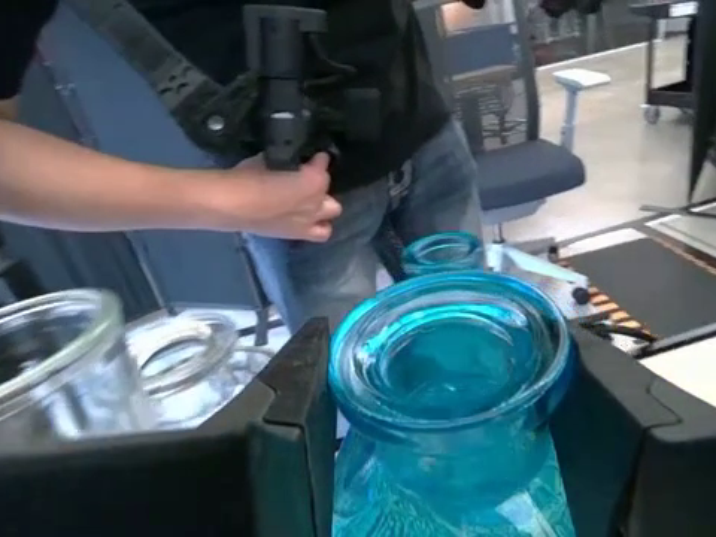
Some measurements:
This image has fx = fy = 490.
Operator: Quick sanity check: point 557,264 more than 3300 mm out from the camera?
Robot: no
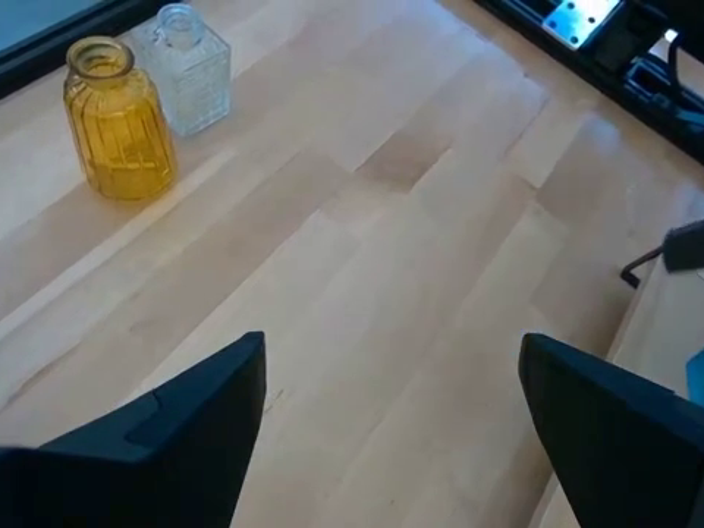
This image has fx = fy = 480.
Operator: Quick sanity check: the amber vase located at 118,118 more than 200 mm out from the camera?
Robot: yes
